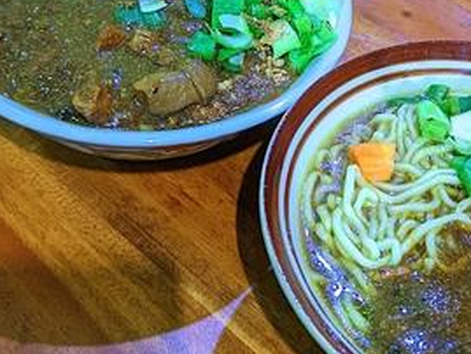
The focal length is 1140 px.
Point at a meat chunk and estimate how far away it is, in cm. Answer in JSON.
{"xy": [177, 88], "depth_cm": 61.2}
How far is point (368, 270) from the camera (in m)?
0.576
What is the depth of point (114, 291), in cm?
58.6
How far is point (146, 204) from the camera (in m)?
0.629
